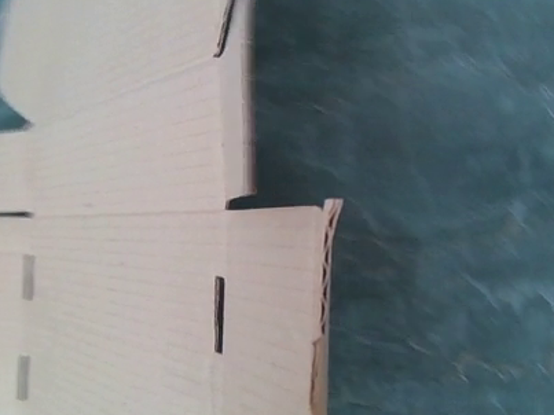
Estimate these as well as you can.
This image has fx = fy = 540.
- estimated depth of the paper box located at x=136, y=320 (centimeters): 17.9
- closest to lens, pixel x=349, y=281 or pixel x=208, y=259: pixel x=208, y=259
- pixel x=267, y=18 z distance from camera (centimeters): 24.5
